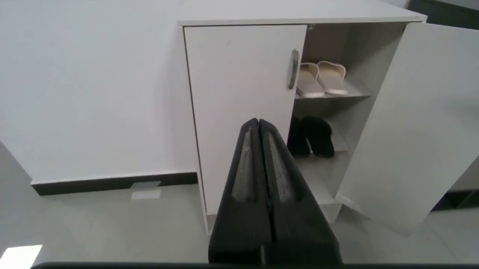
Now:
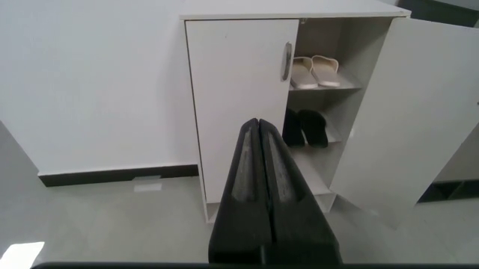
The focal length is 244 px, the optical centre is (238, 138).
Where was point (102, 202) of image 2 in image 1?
[98, 211]
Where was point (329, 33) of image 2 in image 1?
[335, 38]
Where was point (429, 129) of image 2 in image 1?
[444, 141]
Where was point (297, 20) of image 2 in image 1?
[305, 26]
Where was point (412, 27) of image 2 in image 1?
[429, 32]
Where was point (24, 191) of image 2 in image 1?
[17, 200]
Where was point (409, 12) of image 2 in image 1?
[425, 17]
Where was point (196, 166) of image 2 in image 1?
[195, 173]
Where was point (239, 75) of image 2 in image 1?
[242, 83]
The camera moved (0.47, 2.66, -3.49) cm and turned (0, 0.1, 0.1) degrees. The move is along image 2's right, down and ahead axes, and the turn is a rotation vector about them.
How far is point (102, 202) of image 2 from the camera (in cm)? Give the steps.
In image 1: (98, 211)
Lens distortion: small
Without the rotation = (98, 211) rotated by (0, -0.1, -0.1) degrees = (98, 211)
Disparity in y = 211 - 202 = 9 px, too small to triangulate
Depth: about 92.7 cm
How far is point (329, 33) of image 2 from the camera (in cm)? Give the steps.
In image 1: (335, 38)
Lens distortion: small
Without the rotation = (335, 38) rotated by (0, -0.1, -0.1) degrees = (334, 38)
Disparity in x = 334 - 329 = 5 px, too small to triangulate
Depth: about 76.2 cm
